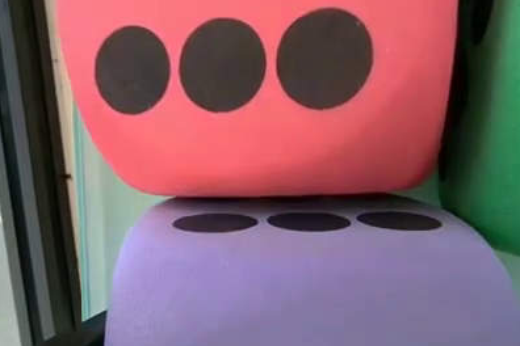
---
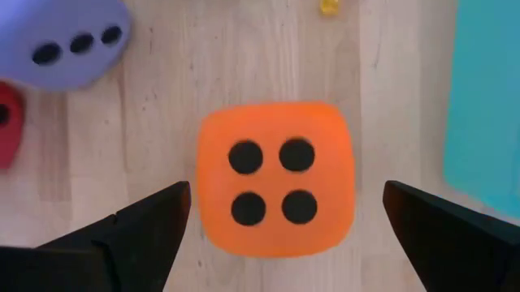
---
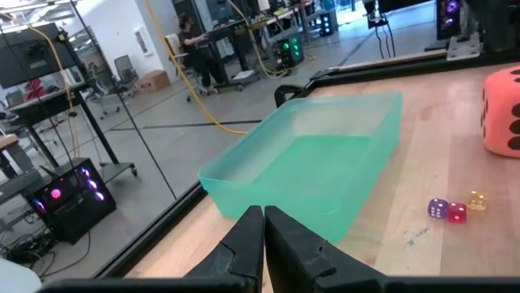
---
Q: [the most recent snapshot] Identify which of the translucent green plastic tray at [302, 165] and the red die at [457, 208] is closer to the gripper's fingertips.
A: red die
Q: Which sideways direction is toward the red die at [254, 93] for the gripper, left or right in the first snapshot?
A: left
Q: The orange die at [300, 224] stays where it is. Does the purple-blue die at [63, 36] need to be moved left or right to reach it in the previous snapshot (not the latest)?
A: right
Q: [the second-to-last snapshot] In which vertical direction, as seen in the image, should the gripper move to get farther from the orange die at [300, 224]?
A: up
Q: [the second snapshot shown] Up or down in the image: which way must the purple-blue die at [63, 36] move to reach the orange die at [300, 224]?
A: down
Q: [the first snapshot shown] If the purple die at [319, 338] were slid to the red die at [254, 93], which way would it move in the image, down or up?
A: up
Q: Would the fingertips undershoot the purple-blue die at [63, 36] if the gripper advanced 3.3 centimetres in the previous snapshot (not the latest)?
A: yes
